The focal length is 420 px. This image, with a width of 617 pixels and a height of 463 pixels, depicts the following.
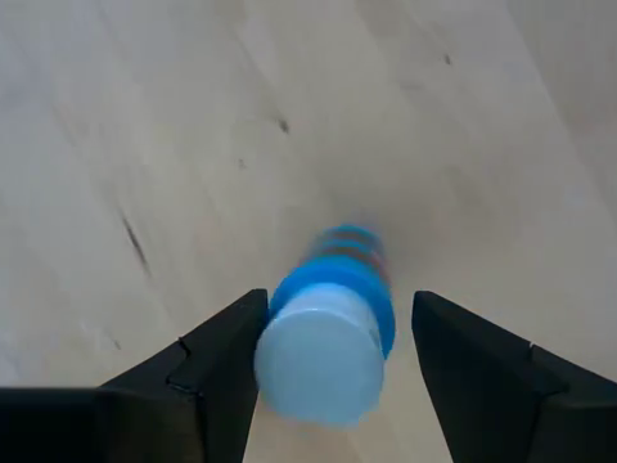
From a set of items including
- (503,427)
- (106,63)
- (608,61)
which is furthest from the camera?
(106,63)

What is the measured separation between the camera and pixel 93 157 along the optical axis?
7.42 inches

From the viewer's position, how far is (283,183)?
0.589 ft

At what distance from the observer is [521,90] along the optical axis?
16.3 centimetres

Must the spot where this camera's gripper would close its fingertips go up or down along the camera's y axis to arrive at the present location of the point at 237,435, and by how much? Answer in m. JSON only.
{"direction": "down", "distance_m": 0.018}

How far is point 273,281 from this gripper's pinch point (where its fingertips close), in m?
0.08

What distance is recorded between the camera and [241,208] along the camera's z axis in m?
0.18

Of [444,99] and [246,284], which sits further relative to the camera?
[246,284]

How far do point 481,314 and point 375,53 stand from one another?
0.12m

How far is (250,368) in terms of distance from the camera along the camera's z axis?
0.274 ft

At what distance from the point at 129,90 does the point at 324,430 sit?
179 millimetres

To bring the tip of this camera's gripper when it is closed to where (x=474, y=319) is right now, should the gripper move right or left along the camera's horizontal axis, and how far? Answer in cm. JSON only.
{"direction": "right", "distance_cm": 2.7}

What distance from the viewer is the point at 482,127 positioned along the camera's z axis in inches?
6.58

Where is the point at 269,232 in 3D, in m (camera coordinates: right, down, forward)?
(-0.017, 0.000, 0.184)

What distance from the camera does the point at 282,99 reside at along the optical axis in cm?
17.4

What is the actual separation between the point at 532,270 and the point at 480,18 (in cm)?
10.2

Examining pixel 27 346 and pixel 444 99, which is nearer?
pixel 444 99

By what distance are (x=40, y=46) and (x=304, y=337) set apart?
0.614ft

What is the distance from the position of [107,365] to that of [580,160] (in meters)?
0.23

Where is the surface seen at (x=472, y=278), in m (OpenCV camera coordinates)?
(0.069, 0.020, 0.176)

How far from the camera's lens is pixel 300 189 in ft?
0.59

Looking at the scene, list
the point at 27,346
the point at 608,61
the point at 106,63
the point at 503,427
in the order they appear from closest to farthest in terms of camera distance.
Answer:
1. the point at 503,427
2. the point at 608,61
3. the point at 106,63
4. the point at 27,346

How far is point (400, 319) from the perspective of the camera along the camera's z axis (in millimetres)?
183

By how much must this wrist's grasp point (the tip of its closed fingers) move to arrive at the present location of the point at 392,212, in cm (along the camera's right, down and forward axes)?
(2.7, -2.8, 6.7)

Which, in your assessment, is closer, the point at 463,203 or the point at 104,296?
the point at 463,203

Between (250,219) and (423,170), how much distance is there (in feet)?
0.25

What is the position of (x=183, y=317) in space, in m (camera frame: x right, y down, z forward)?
(-0.059, 0.040, 0.195)
